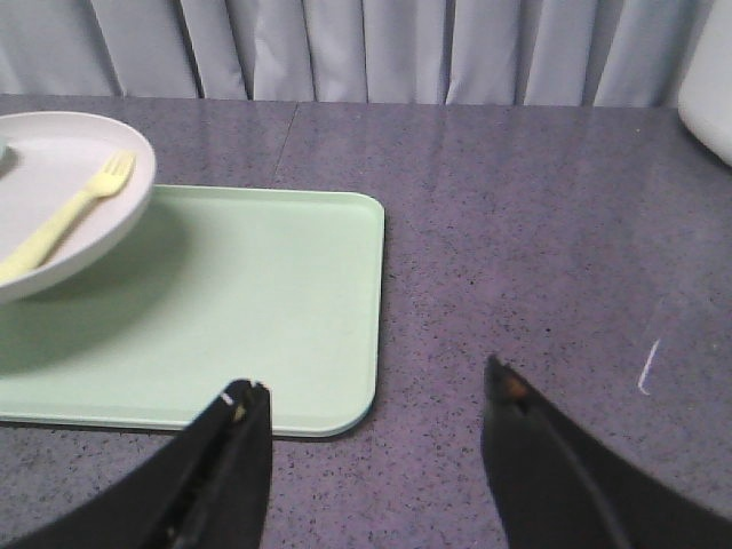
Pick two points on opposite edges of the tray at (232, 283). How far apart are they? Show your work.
True size ~ 26.4 cm
Opposite edges: (26, 299), (377, 317)
Size in the image = sqrt((377 - 26)**2 + (317 - 299)**2) = 351 px
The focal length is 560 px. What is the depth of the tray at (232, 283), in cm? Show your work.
Distance from the camera = focal length * true size / size in the image = 560 * 26.4 / 351 = 42.1 cm
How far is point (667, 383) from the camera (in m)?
0.370
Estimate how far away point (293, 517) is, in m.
0.301
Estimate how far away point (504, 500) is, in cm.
10.1
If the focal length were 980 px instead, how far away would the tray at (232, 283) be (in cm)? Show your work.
Distance from the camera = focal length * true size / size in the image = 980 * 26.4 / 351 = 73.7 cm
